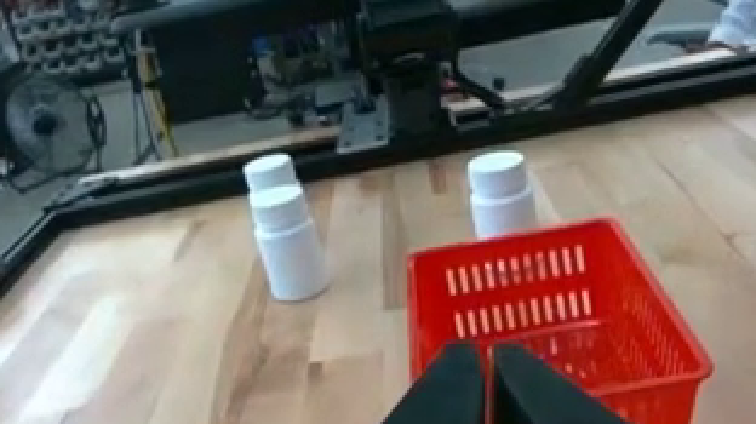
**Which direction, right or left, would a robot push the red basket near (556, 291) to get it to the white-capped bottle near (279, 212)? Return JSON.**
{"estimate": "left"}

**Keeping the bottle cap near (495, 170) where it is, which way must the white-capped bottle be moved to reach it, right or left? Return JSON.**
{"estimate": "right"}

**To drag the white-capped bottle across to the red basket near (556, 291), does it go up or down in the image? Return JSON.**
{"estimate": "down"}

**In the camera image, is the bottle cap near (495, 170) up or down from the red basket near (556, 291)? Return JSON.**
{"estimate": "up"}

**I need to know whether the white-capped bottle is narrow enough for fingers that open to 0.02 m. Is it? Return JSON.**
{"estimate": false}

